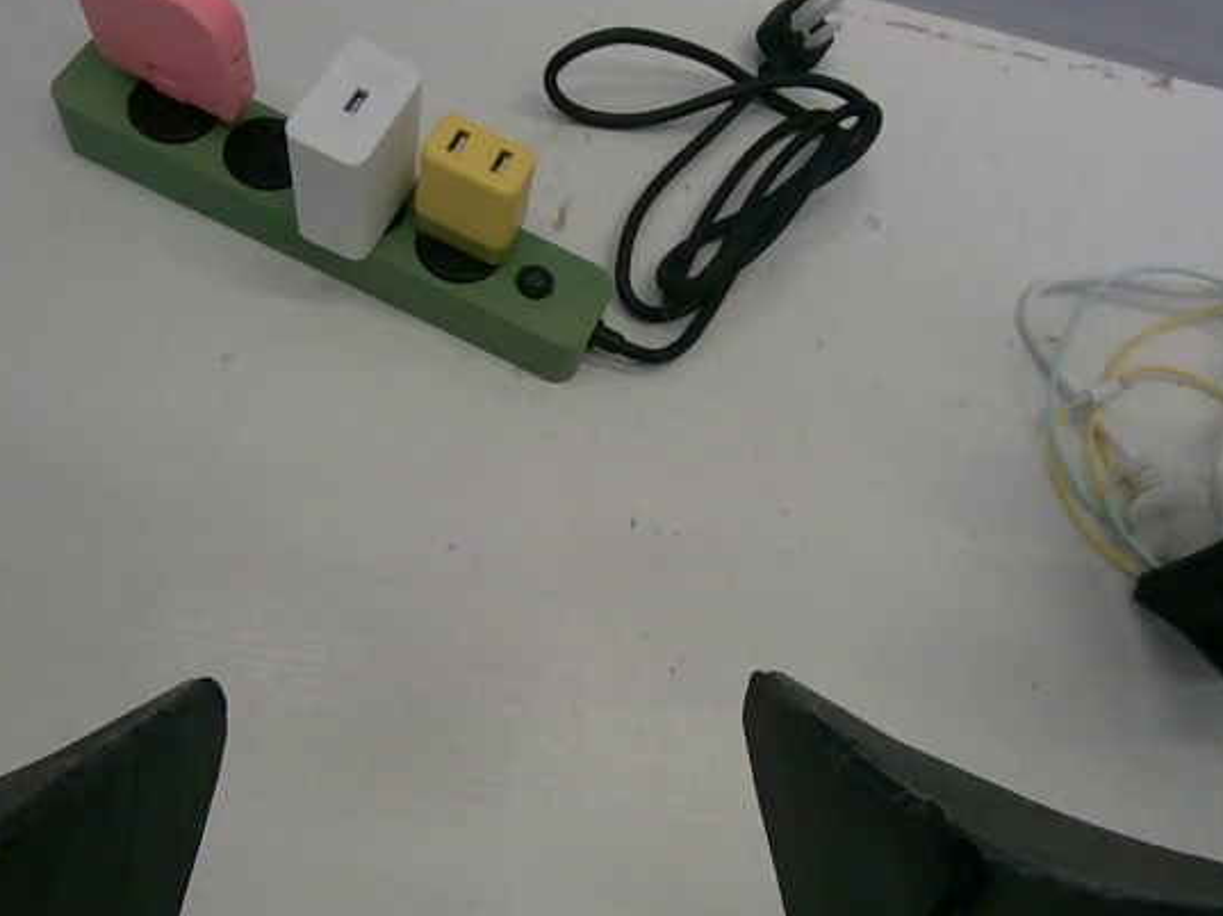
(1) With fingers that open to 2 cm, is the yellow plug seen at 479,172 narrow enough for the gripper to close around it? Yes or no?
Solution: No
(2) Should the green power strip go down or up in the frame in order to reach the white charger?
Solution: Up
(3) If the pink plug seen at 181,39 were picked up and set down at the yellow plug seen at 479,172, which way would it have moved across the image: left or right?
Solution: Right
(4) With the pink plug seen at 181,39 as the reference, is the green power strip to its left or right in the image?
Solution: Right
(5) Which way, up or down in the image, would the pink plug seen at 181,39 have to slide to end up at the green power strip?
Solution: Down
